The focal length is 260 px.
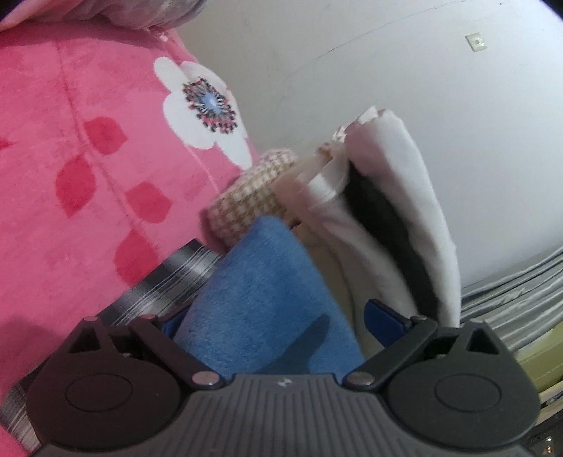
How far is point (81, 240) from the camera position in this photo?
145 mm

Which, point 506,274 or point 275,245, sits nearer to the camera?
point 275,245

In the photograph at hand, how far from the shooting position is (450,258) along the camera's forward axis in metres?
0.169

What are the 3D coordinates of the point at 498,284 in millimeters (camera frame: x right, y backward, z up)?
(1115, -1018, -219)

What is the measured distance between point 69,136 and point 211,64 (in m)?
1.130

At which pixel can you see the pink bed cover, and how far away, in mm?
[77,158], 158 mm

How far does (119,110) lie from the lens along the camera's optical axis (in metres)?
0.211

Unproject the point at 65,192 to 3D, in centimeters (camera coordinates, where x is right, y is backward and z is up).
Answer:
(-16.1, -14.2, 3.6)

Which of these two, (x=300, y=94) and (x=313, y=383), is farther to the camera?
(x=300, y=94)

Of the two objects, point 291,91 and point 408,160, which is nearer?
point 408,160

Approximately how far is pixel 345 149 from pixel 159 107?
0.785 feet

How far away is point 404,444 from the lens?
1.38 inches

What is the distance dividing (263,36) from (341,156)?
3.673 feet

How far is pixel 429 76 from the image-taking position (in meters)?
0.834

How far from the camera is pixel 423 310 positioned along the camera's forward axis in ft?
0.619

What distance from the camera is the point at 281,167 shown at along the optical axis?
27.2cm

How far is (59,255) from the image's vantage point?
0.127 metres

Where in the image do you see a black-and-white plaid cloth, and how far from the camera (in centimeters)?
(169, 285), 18.9 centimeters

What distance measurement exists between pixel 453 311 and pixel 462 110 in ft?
3.711
